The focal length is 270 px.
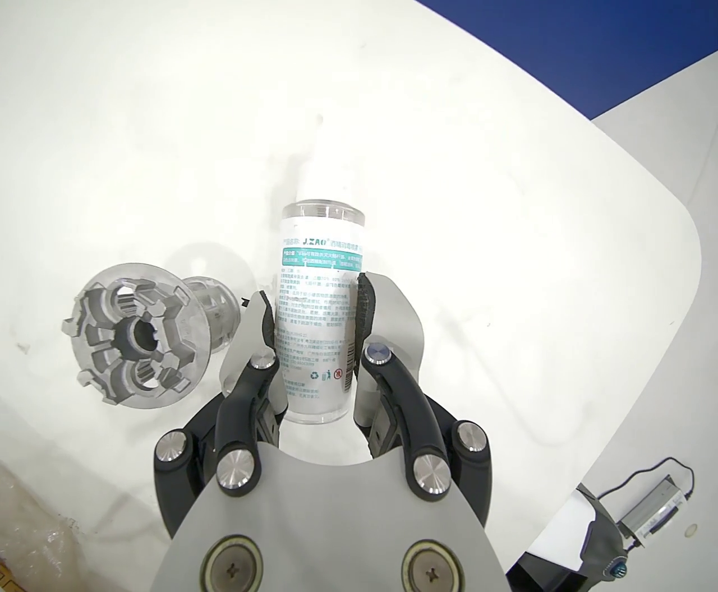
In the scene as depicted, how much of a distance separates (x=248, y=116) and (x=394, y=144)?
83 millimetres

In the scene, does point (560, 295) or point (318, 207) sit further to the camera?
point (560, 295)

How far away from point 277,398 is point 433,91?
175 millimetres

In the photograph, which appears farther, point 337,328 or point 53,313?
point 53,313

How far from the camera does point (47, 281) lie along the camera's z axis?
6.06 inches

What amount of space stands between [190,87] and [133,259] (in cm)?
10.3

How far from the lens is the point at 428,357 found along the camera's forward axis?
0.514 ft

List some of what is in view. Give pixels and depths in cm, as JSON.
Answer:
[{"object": "small white bottle", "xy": [323, 235], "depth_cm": 11.4}]

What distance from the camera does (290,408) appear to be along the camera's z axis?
0.115 metres

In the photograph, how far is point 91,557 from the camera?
0.166 m

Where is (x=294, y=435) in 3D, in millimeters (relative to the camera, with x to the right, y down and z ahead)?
(-30, 88, 160)

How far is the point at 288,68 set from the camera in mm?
147

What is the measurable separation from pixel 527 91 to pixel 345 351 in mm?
183

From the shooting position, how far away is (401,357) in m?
0.092

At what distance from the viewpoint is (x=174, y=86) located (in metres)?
0.147

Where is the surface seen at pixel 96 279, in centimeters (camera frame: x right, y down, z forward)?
(-9.0, -0.3, 9.7)

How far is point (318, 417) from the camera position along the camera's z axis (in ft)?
0.377
